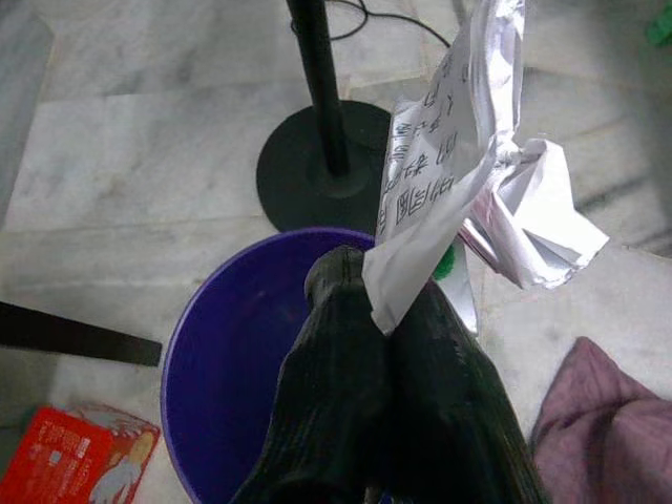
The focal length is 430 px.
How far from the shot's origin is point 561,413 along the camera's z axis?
56.8 centimetres

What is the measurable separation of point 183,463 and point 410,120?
330mm

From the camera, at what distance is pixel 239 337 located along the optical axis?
458 mm

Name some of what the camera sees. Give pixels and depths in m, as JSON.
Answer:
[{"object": "purple bin", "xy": [226, 345], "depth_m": 0.437}]

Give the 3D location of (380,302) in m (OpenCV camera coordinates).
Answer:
(0.007, 0.008, 0.063)

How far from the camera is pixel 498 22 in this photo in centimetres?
7.9

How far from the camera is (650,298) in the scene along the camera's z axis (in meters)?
0.608

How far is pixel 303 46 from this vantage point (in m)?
0.471

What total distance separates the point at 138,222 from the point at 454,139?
75.3 cm

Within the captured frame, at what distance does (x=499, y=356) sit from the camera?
60.2 cm

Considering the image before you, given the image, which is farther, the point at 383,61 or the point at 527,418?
the point at 383,61

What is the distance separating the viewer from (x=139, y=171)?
776mm

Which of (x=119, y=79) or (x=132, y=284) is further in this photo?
(x=119, y=79)

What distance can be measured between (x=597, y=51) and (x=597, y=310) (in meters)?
0.501

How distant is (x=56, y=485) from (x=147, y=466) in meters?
0.118

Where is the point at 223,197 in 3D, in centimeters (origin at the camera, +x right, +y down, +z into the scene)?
(-19.5, -8.8, 73.7)

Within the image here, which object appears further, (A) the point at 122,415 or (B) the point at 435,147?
(A) the point at 122,415

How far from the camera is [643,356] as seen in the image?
1.926ft
